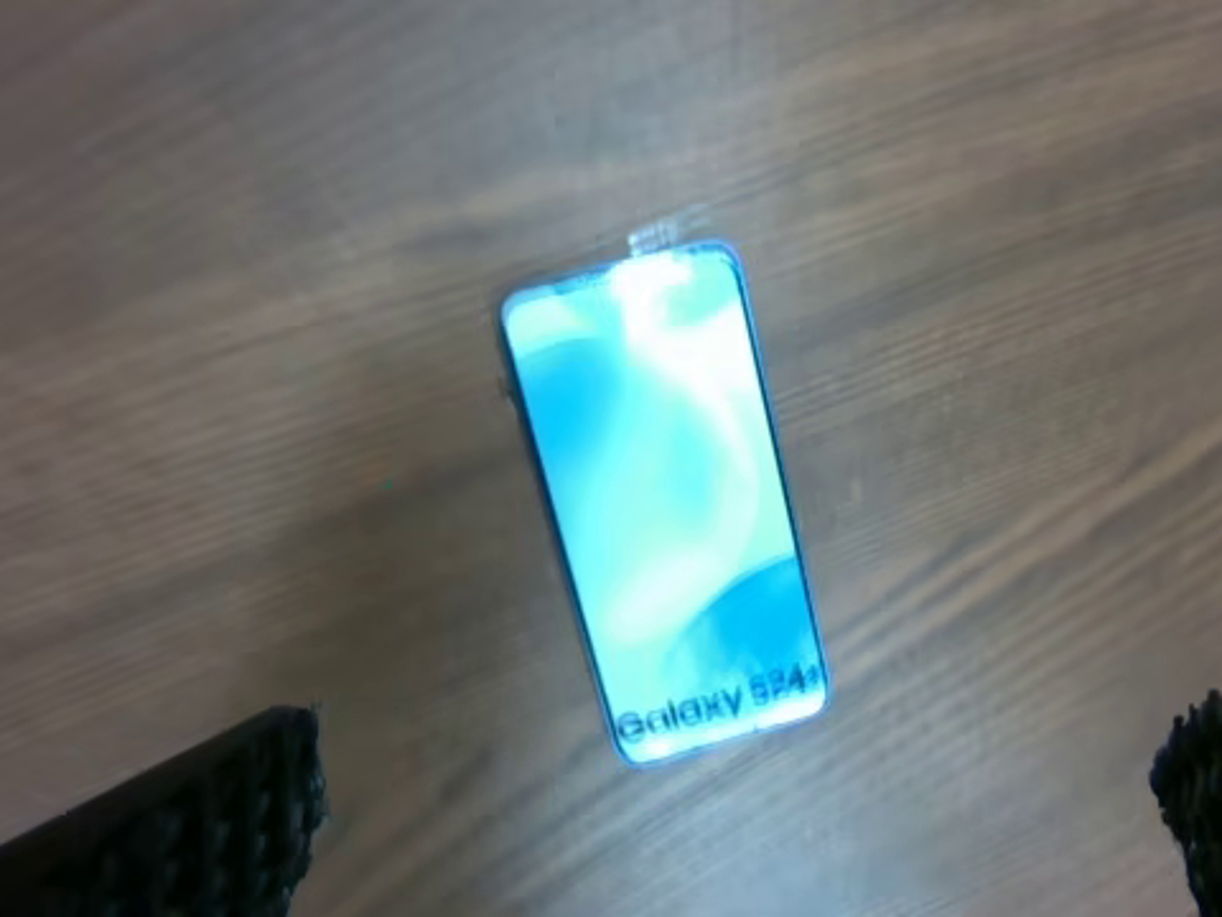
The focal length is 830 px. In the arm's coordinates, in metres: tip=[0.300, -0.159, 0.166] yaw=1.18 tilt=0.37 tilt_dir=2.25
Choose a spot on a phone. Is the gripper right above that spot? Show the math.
Phone: pixel (630, 334)
Going straight down, the gripper lands at: (619, 495)
Error right in the picture ≈ 0.004 m
Error up in the picture ≈ 0.049 m
Picture right, in the arm's axes = (cos(yaw), sin(yaw)) = (cos(1.18), sin(1.18)) = (0.381, 0.925)
Picture up, in the arm's axes = (-sin(yaw), cos(yaw)) = (-0.925, 0.381)
Move = error right × picture right + error up × picture up = 0.004 × (0.381, 0.925) + 0.049 × (-0.925, 0.381) = (-0.044, 0.022) m
New position = tip + move = (0.300, -0.159) + (-0.044, 0.022) = (0.256, -0.137) m
Length of the move = √((-0.044)² + 0.022²) = 0.049 m
Lined up (within 0.02 m)? 0.049 ≥ 0.02, so no
